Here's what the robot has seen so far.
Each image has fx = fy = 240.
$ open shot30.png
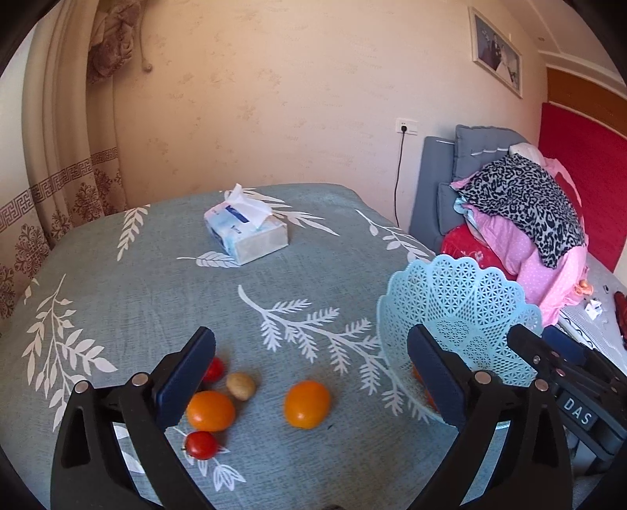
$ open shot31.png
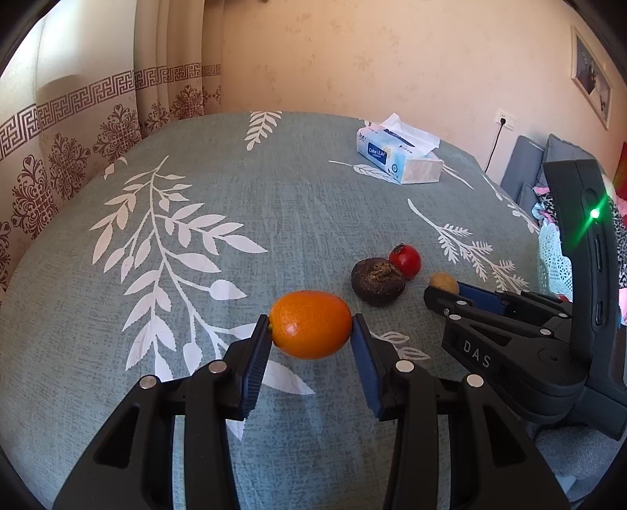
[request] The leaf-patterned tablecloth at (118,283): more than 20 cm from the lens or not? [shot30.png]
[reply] yep
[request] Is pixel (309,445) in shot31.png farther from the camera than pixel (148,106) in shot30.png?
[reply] nope
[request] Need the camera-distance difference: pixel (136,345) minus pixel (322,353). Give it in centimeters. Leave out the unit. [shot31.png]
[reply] 2.2
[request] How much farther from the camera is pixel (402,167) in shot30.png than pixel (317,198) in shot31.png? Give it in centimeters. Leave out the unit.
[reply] 109.7
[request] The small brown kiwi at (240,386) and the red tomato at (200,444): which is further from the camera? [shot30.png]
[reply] small brown kiwi
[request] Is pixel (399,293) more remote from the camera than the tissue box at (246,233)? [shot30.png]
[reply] nope
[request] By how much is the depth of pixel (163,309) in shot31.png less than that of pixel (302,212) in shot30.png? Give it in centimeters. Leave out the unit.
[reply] 33.3
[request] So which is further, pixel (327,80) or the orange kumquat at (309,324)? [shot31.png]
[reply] pixel (327,80)
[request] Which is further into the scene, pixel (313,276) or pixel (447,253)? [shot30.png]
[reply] pixel (447,253)
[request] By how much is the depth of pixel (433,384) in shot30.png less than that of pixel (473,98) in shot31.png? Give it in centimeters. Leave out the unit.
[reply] 77.2
